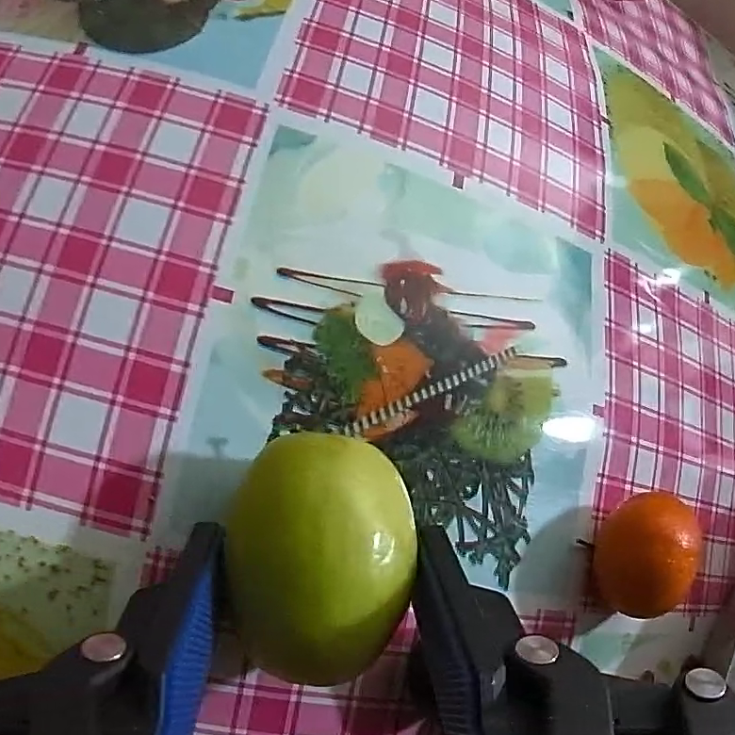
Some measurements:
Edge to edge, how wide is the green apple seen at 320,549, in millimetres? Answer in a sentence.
The green apple seen at 320,549 has a width of 36 mm.

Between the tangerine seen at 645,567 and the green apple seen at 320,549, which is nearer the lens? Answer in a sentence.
Of the green apple seen at 320,549 and the tangerine seen at 645,567, the camera is closer to the green apple.

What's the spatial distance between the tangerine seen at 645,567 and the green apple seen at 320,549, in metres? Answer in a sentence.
The real-world distance between the tangerine seen at 645,567 and the green apple seen at 320,549 is approximately 0.093 m.

